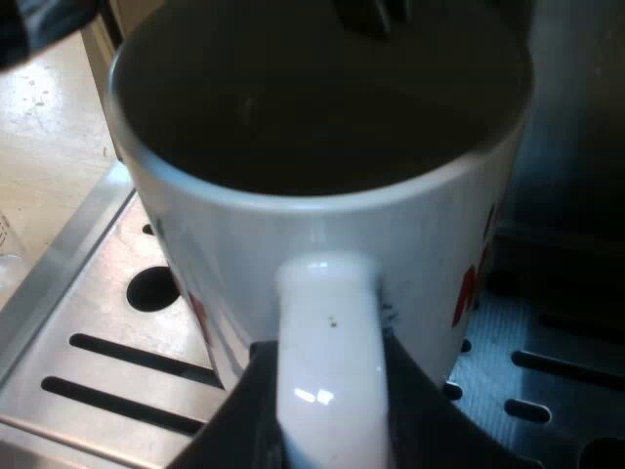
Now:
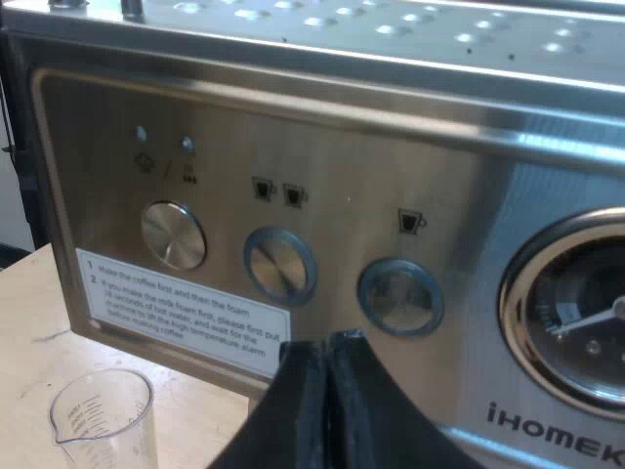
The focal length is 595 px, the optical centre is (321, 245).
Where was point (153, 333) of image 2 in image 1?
out of view
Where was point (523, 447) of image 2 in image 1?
out of view
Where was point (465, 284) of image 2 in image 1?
out of view
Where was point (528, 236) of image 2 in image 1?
out of view
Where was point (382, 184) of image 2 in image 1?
out of view
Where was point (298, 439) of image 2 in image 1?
on the gripper
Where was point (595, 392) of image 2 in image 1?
out of view
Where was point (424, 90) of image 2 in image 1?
out of view
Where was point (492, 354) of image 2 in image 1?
out of view
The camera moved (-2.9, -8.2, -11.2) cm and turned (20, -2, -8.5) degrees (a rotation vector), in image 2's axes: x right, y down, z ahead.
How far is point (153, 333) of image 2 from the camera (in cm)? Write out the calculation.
In image 1: out of view, so can't triangulate
Depth ~ 17.2 cm
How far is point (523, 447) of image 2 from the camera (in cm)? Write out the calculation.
In image 1: out of view, so can't triangulate
Depth ~ 13.5 cm
